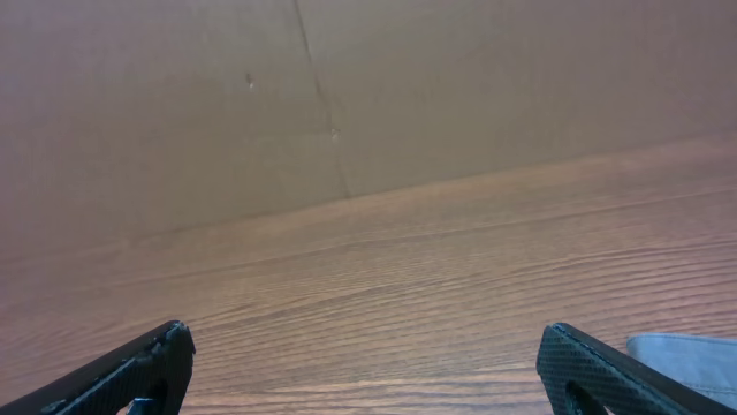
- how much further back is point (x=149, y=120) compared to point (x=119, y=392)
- Point (x=149, y=120) is farther from the camera than point (x=119, y=392) by 53.3 centimetres.
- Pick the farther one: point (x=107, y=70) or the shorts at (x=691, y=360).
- Comparing how far point (x=107, y=70) and the shorts at (x=691, y=360) are from the camera, the farther is point (x=107, y=70).
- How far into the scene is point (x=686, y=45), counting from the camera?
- The scene depth at point (x=686, y=45) is 51.0 centimetres.
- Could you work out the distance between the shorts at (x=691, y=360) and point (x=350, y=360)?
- The actual distance between the shorts at (x=691, y=360) and point (x=350, y=360) is close to 24.6 centimetres.
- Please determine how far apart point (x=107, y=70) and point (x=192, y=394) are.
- The 3D distance between point (x=107, y=70) and point (x=192, y=394) comes to 50.3 centimetres.
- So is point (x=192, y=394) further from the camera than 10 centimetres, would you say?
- yes
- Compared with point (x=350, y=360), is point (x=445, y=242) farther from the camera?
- yes
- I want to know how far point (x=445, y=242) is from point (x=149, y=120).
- The 3D distance between point (x=445, y=242) and point (x=149, y=120) comes to 50.5 centimetres.
